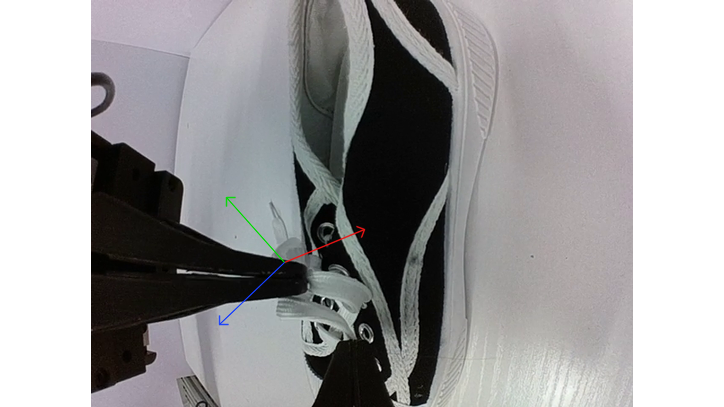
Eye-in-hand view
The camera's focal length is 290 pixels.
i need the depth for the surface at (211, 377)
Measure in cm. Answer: 40.4 cm
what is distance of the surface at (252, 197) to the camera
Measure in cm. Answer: 27.4 cm
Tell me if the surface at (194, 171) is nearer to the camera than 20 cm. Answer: no
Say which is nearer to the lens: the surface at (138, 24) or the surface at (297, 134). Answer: the surface at (297, 134)
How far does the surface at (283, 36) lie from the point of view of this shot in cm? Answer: 24.9 cm
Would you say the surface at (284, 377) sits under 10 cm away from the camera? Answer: no
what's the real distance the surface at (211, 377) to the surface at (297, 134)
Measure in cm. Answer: 49.6 cm
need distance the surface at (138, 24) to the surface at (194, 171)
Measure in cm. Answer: 34.0 cm
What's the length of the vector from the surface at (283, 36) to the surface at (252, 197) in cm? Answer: 16.4 cm
